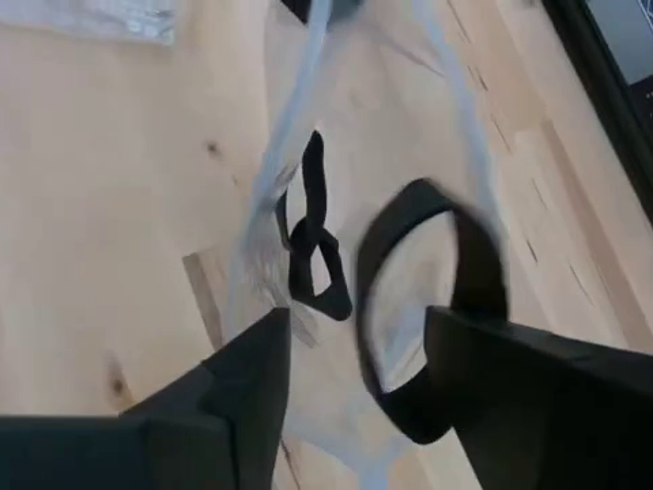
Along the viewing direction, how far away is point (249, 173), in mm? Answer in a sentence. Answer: The z-distance from the camera to point (249, 173) is 270 mm.
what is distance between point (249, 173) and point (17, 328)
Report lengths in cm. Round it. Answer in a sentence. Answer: From point (249, 173) to point (17, 328) it is 15 cm.
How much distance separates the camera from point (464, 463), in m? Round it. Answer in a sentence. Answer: The range from the camera to point (464, 463) is 0.27 m.
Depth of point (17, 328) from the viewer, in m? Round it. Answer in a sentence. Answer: The estimated depth of point (17, 328) from the camera is 0.21 m.
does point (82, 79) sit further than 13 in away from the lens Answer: no
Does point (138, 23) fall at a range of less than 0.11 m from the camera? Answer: no
